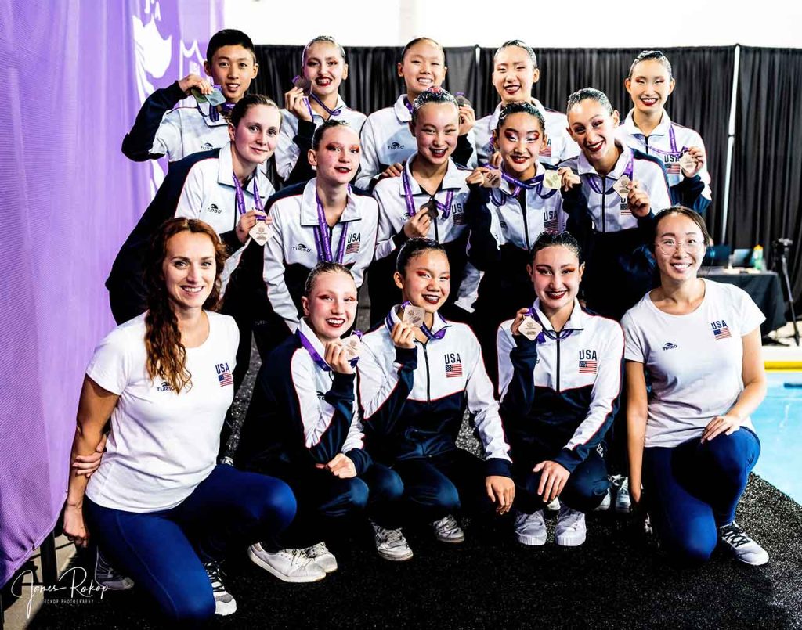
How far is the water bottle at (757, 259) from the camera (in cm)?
711.7
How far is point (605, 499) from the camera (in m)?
3.281
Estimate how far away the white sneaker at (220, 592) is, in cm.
255.1
